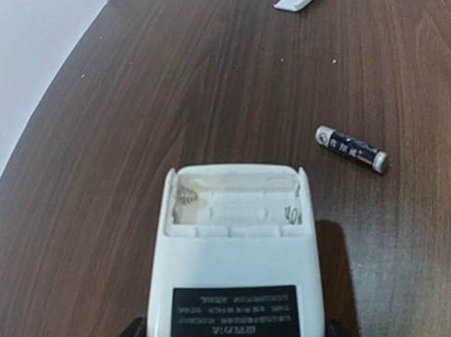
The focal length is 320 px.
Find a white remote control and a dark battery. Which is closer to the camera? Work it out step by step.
White remote control: at (238, 286), depth ≈ 9.1 cm
Dark battery: at (352, 148), depth ≈ 15.3 cm
Depths: 9.1 < 15.3
Closer to the camera: white remote control
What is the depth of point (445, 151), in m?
0.134
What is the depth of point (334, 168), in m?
0.162
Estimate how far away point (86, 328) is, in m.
0.192
